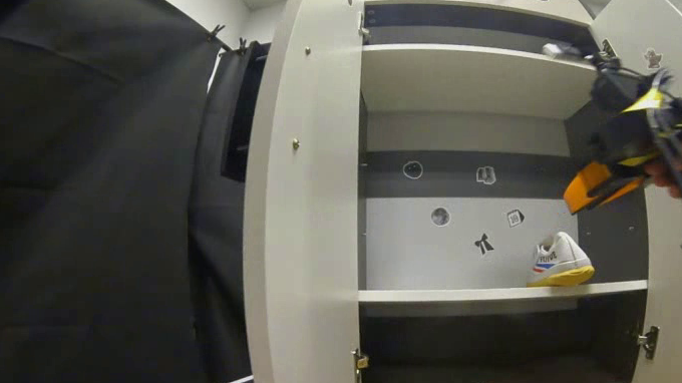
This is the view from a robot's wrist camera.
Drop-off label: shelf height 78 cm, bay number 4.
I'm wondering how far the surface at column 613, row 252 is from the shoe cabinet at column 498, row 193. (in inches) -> approx 11.6in
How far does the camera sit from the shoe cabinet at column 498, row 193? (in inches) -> It's roughly 26.0in from the lens.
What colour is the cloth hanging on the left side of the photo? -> The hanging cloth is black.
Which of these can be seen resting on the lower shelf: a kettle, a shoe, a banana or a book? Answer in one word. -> Shoe
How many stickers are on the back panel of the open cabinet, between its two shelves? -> There are five stickers on the back panel.
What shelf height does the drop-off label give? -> 78 cm
